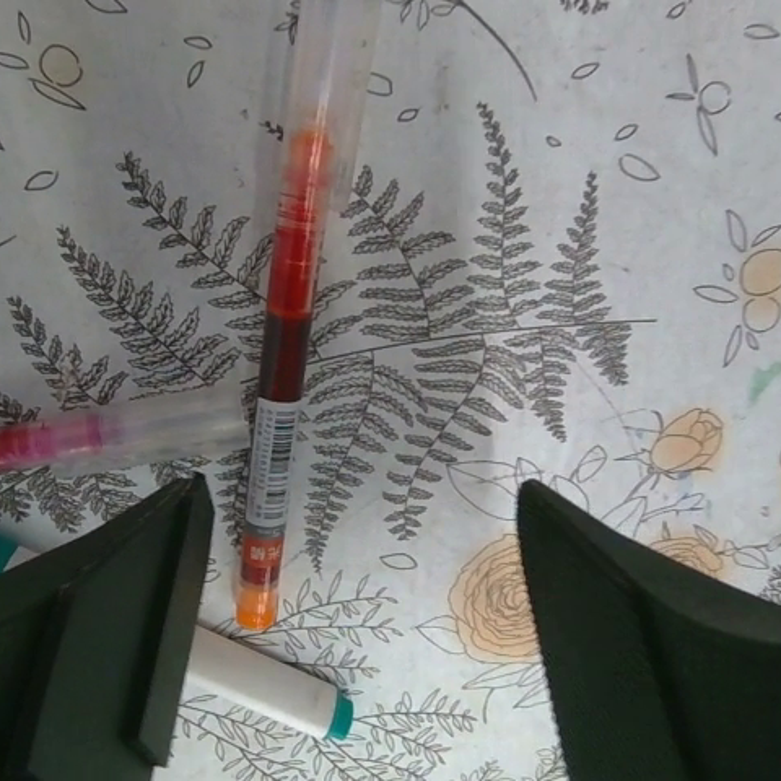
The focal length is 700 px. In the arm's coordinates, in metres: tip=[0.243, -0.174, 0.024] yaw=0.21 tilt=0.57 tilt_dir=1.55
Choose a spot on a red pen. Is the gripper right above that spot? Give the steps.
Red pen: at (334, 44)
Where the gripper would land: (350, 459)
Error right in the image ≈ -0.003 m
Error up in the image ≈ 0.088 m
Image right, in the arm's axes = (cos(yaw), sin(yaw)) = (cos(0.21), sin(0.21)) = (0.978, 0.208)
Image up, in the arm's axes = (-sin(yaw), cos(yaw)) = (-0.208, 0.978)
Move = error right × image right + error up × image up = -0.003 × (0.978, 0.208) + 0.088 × (-0.208, 0.978) = (-0.021, 0.085) m
Goal = tip + move = (0.243, -0.174) + (-0.021, 0.085) = (0.222, -0.089) m
Distance to move = √((-0.021)² + 0.085²) = 0.088 m
Lined up (within 0.02 m)? 0.088 ≥ 0.02, so no
